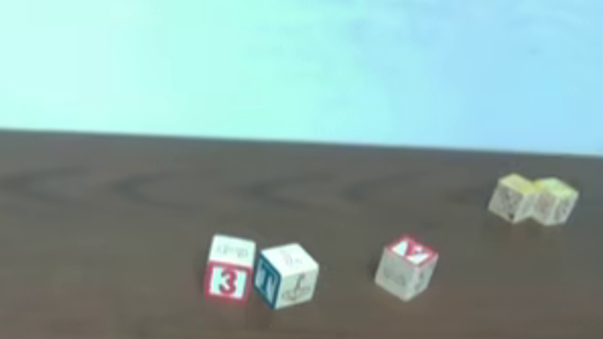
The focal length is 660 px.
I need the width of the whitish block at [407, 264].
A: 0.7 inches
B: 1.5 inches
B
